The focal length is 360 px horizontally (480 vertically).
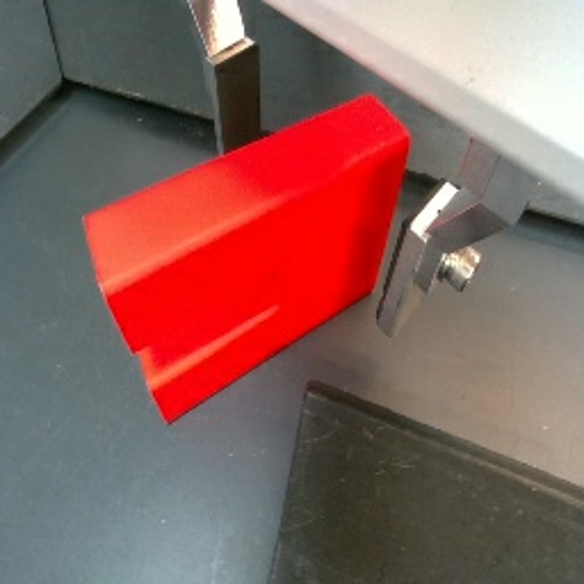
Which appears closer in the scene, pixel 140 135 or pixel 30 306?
pixel 30 306

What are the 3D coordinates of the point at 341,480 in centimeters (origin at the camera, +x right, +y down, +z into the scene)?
(1.6, 4.1, 10.4)

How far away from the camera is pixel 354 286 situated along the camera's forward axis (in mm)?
153

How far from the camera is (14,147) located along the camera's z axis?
0.213 meters

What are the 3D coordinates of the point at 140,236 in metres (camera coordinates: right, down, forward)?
(-0.038, -0.012, 0.094)

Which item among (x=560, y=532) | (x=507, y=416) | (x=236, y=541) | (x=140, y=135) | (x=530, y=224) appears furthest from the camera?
(x=140, y=135)

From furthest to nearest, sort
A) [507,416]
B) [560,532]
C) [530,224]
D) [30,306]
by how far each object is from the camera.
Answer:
1. [530,224]
2. [30,306]
3. [507,416]
4. [560,532]

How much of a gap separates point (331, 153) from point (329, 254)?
1.12 inches

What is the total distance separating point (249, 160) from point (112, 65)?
0.562 feet

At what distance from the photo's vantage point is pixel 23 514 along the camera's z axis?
4.78 inches

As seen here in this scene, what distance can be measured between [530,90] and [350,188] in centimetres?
6.1

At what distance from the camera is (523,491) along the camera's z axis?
92 mm

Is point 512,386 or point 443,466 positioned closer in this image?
point 443,466

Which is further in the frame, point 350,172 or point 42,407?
point 42,407

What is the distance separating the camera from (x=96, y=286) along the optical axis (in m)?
0.167

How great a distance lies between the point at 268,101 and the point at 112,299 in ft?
0.480

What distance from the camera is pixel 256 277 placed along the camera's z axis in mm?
116

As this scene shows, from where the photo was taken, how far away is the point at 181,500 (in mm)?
124

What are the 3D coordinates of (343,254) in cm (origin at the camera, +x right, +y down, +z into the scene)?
(2.2, -1.1, 13.5)

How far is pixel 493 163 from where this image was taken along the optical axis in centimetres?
8.8

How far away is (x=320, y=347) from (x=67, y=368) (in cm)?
10.6

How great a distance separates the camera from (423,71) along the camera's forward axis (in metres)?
0.065

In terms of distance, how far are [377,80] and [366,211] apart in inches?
3.66
